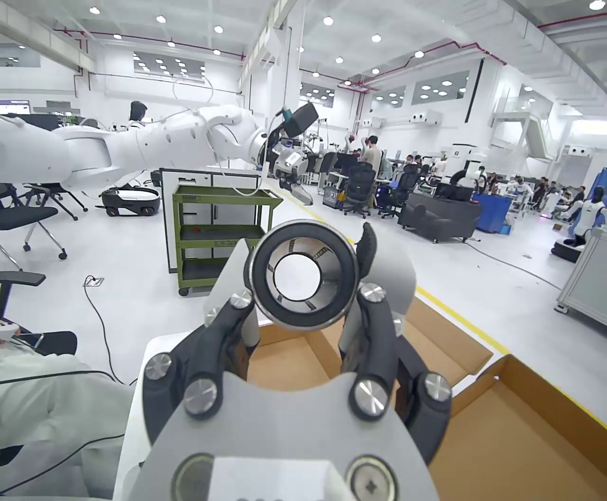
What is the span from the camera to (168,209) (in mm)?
1590

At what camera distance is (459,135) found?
4916mm

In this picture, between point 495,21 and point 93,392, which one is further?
point 495,21

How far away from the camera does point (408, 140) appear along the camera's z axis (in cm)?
577.3

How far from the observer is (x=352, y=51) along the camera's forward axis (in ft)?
16.345

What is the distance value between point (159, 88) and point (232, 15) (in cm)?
261.0

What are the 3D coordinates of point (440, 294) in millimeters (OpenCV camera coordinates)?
(1225, 466, 1903)

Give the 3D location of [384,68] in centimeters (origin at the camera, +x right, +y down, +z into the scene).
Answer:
(224.6, -446.4, 565.7)

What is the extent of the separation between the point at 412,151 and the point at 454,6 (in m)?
3.055

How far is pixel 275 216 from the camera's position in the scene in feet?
11.174

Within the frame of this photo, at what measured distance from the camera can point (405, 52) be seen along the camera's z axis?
4645 millimetres

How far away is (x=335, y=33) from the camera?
438.9 cm

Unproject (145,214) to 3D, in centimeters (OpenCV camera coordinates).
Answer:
(-194.0, -32.5, 282.6)

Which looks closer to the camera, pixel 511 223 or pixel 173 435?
pixel 173 435

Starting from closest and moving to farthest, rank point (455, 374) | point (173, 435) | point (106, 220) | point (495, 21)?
point (173, 435), point (455, 374), point (106, 220), point (495, 21)

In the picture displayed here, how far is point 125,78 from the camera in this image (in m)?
5.036

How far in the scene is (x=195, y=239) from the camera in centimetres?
148.6

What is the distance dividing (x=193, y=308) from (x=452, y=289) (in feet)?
7.037

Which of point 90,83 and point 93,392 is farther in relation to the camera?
point 90,83

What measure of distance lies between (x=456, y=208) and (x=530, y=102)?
13.577 ft

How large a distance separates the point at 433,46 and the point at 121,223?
21.650 feet

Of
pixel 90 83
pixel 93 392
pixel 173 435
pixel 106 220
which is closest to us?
pixel 173 435

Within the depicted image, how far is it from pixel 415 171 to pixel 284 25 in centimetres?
332.8
